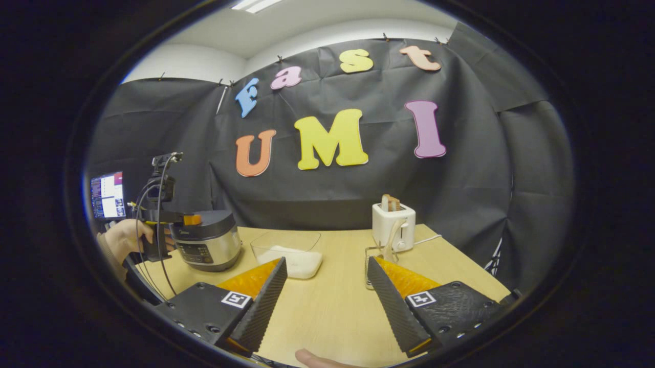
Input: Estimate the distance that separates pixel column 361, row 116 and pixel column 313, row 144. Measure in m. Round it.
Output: Roughly 0.28 meters.
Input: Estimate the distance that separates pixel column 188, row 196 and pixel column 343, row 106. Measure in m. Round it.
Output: Roughly 1.14 meters.
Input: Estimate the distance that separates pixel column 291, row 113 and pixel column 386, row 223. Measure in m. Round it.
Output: Roughly 0.79 meters.
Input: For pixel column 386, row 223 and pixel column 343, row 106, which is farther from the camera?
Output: Pixel column 343, row 106 sits farther back.
